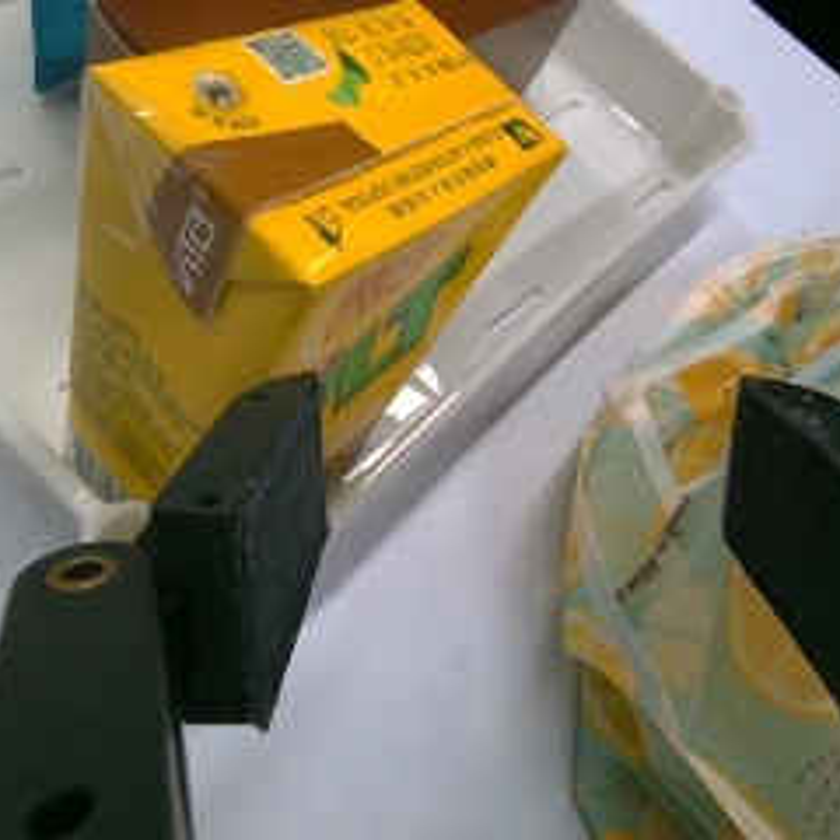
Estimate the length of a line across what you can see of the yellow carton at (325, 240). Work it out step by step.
True span ~ 7.7 cm
Edges: (78, 288), (528, 201)
Apparent span = sqrt((528 - 78)**2 + (288 - 201)**2) = 458 px
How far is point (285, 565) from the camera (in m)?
0.082
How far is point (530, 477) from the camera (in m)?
0.230
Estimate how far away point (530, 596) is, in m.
0.209
